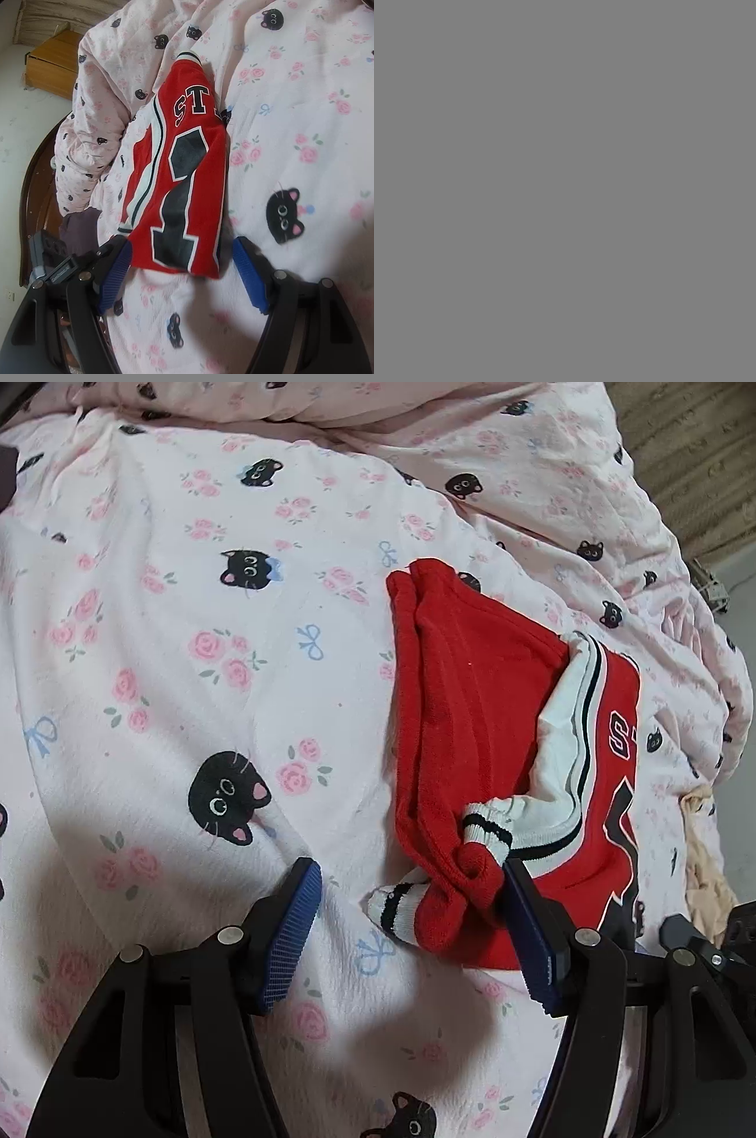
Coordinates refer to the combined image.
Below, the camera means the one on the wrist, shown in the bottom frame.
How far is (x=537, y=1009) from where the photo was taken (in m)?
0.11

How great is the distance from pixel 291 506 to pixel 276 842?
0.674 ft

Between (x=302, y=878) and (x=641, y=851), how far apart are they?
0.940 ft

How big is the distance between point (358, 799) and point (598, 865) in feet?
0.42

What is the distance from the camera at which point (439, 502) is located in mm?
233

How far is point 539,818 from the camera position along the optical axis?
13.4 centimetres

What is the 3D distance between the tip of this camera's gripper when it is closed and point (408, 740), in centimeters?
5.0

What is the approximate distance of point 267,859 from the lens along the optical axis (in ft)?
0.32

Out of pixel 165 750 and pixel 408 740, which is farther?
pixel 408 740

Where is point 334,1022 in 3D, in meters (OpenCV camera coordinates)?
(-0.013, 0.072, 0.079)

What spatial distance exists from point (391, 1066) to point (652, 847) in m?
0.30

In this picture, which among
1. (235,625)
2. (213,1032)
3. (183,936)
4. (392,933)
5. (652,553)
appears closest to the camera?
(213,1032)

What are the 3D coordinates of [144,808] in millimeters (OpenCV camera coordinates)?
(-66, 12, 84)

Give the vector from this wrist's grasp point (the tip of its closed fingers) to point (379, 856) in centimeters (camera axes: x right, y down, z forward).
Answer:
(-0.9, -0.8, -1.1)

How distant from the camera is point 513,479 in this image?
23.4 cm

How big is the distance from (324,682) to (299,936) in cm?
9.5

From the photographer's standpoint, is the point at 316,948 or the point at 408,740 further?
the point at 408,740

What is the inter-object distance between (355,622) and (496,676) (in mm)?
79

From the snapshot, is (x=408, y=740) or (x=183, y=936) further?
(x=408, y=740)

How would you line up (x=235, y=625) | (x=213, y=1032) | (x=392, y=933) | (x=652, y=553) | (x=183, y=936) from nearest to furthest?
(x=213, y=1032)
(x=183, y=936)
(x=392, y=933)
(x=235, y=625)
(x=652, y=553)

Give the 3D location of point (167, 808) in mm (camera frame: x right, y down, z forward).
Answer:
(-60, 13, 88)

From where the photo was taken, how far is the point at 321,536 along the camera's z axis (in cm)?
18.4

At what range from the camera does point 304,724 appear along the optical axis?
12.7cm

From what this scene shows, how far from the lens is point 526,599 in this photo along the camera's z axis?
0.761 feet

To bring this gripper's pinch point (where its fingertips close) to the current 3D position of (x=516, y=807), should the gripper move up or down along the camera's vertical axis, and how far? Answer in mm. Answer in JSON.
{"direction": "up", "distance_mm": 23}

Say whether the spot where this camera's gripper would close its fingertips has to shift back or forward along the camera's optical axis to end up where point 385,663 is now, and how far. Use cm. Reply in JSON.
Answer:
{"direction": "forward", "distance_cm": 3.2}

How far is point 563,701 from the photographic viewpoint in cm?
19.0
